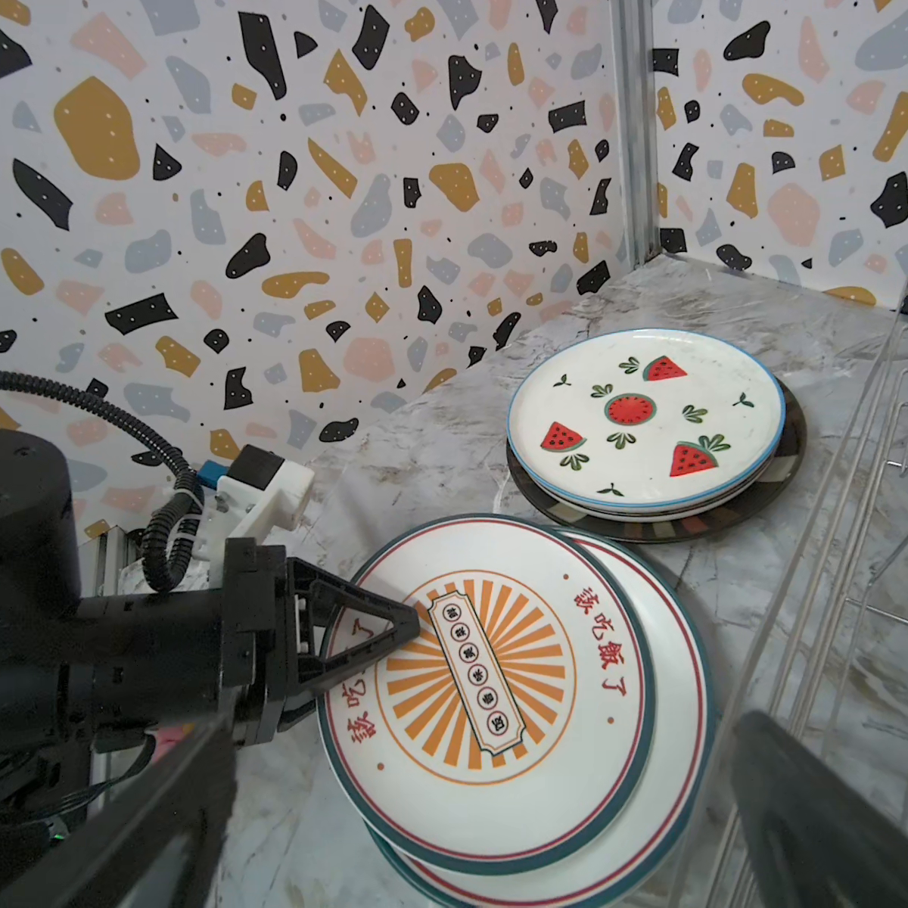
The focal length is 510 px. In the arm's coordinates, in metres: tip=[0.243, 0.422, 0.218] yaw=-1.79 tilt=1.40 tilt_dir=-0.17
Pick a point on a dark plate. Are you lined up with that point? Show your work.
Dark plate: at (635, 532)
Going straight down, the gripper lands: below the picture
Error right in the picture ≈ 0.064 m
Error up in the picture ≈ 0.192 m
Picture right, in the arm's axes = (cos(yaw), sin(yaw)) = (cos(-1.79), sin(-1.79)) = (-0.217, -0.976)
Picture up, in the arm's axes = (-sin(yaw), cos(yaw)) = (0.976, -0.217)
Move = error right × picture right + error up × picture up = 0.064 × (-0.217, -0.976) + 0.192 × (0.976, -0.217) = (0.174, -0.104) m
New position = tip + move = (0.243, 0.422) + (0.174, -0.104) = (0.417, 0.318) m
Length of the move = √(0.174² + (-0.104)²) = 0.203 m
Lined up (within 0.02 m)? 0.203 ≥ 0.02, so no
